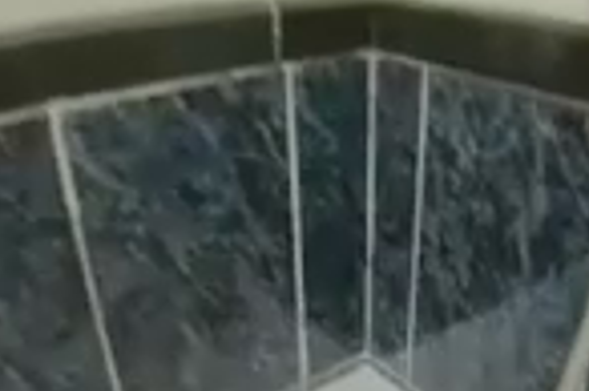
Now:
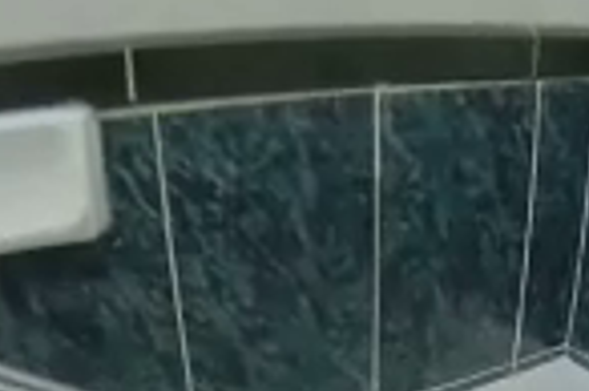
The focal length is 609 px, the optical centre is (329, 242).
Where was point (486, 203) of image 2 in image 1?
[234, 222]
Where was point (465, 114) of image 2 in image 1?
[188, 121]
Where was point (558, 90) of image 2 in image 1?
[316, 73]
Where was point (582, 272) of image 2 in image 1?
[372, 278]
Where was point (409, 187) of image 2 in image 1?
[123, 220]
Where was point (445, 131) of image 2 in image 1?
[162, 145]
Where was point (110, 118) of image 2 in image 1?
out of view
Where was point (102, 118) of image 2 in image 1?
out of view
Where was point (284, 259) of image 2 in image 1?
out of view
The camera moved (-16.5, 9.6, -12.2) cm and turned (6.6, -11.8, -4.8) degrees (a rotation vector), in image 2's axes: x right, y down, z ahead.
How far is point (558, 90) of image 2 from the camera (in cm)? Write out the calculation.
Same point in image 1: (316, 73)
Lens distortion: too large to triangulate
Depth by eye ≈ 73.4 cm
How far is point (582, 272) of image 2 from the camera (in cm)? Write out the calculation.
Same point in image 1: (372, 278)
Lens distortion: too large to triangulate
Depth by eye ≈ 85.3 cm
